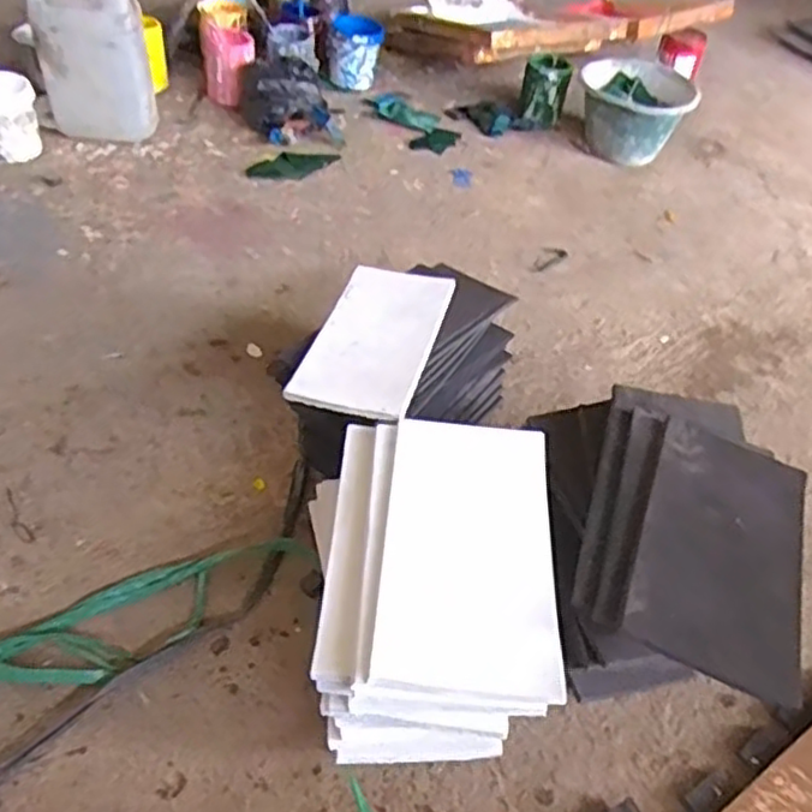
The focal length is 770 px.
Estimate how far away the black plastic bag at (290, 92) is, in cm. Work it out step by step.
Edges: (241, 105), (328, 106)
Real span ≈ 18.8 cm
Span in pixels = √((328 - 241)² + (106 - 105)²) = 87 px
Distance from the camera = focal length · real span / span in pixels = 770 · 18.8 / 87 = 166.4 cm
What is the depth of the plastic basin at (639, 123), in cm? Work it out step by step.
Edges: (584, 101), (700, 101)
Real span ≈ 26.2 cm
Span in pixels = 700 - 584 = 116 px
Distance from the camera = focal length · real span / span in pixels = 770 · 26.2 / 116 = 173.9 cm
